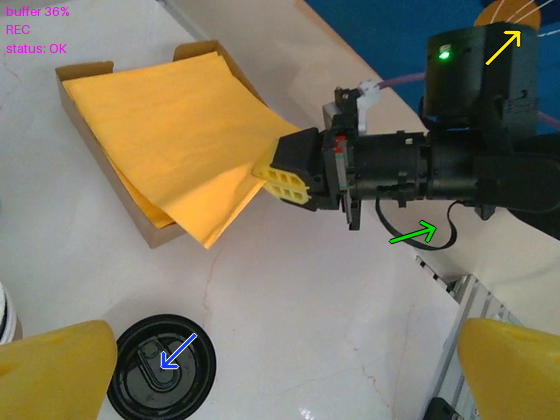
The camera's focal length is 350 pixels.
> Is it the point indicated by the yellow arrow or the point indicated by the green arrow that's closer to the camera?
The closer one is the point indicated by the yellow arrow.
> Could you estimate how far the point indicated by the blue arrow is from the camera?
The camera is 0.304 meters from the point indicated by the blue arrow.
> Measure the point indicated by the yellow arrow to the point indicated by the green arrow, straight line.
Around 0.385 meters, point to point.
